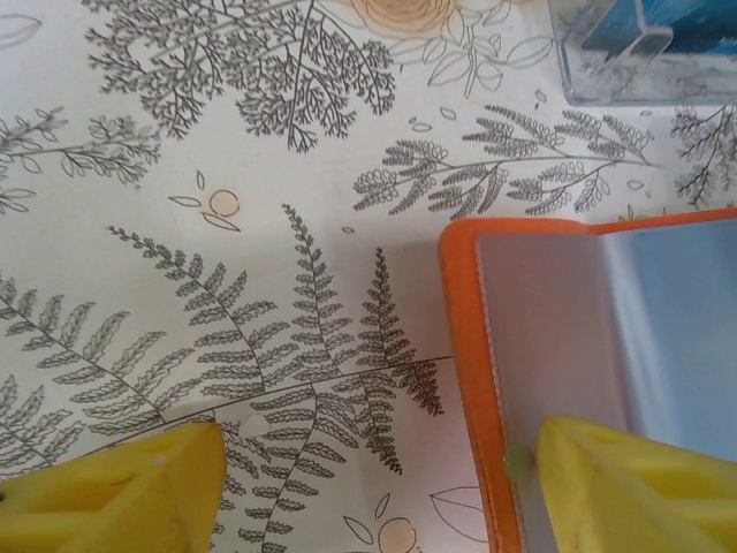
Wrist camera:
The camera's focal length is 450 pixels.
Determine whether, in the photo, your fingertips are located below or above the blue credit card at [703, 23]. In the photo, the fingertips are below the blue credit card at [703, 23].
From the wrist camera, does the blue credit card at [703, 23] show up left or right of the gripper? Hmm, right.
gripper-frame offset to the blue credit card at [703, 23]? You'd move 10.8 cm right, 8.3 cm up and 10.1 cm forward.
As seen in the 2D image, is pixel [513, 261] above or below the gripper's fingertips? In the 2D image, pixel [513, 261] is above the gripper's fingertips.
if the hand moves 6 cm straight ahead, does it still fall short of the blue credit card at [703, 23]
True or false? True
